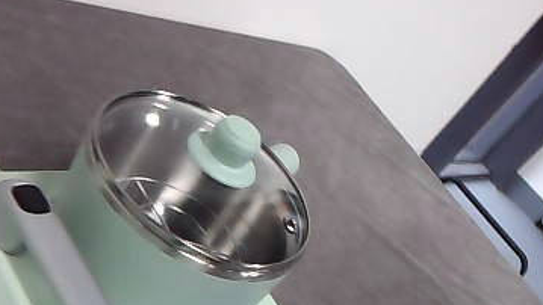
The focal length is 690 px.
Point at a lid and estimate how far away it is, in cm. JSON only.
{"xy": [186, 171], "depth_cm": 42.9}
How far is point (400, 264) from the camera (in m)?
0.815
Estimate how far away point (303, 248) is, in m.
0.449
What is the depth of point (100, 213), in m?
0.391
